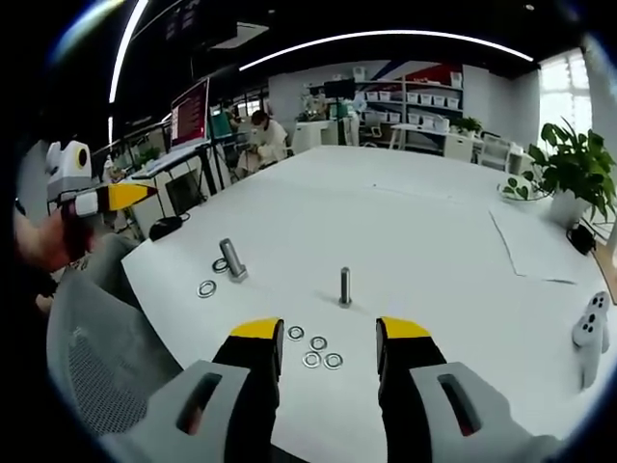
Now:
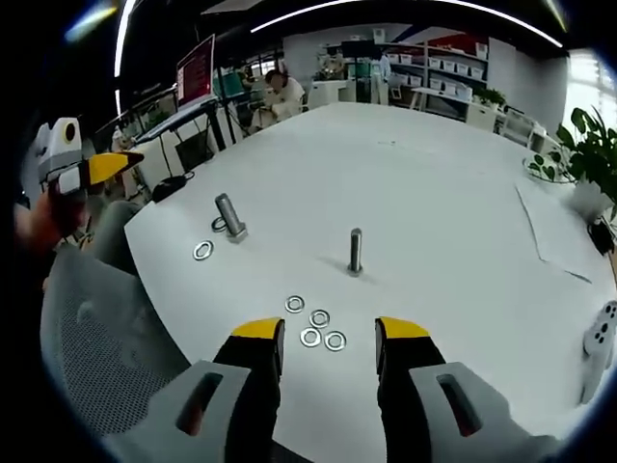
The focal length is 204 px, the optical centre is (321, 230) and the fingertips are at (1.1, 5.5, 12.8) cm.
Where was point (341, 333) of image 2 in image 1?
[338, 355]
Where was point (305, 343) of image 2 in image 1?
[306, 365]
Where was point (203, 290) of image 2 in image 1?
[210, 324]
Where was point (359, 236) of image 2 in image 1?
[347, 274]
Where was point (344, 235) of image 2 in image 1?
[335, 274]
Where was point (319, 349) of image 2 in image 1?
[319, 369]
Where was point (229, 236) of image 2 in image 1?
[231, 277]
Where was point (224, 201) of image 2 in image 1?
[227, 245]
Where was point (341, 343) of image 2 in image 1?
[339, 363]
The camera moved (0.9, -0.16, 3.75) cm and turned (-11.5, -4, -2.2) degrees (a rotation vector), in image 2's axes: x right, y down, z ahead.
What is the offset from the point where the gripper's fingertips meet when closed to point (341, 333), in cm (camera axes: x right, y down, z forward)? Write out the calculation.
Match in image 1: (338, 355)
Lens distortion: too large to triangulate
Estimated depth ~ 16.7 cm
Right of the camera ~ 1.8 cm
Down from the camera ~ 9.4 cm
Offset = (right, down, depth) - fingertips = (1.8, 9.4, 16.7) - (1.1, 5.5, 12.8) = (0.7, 3.9, 3.9) cm
Between the fingers? no
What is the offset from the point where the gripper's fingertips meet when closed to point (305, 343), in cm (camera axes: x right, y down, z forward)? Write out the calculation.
Match in image 1: (306, 365)
Lens distortion: too large to triangulate
Estimated depth ~ 16.3 cm
Right of the camera ~ -1.5 cm
Down from the camera ~ 10.2 cm
Offset = (right, down, depth) - fingertips = (-1.5, 10.2, 16.3) - (1.1, 5.5, 12.8) = (-2.6, 4.7, 3.5) cm
Between the fingers? no
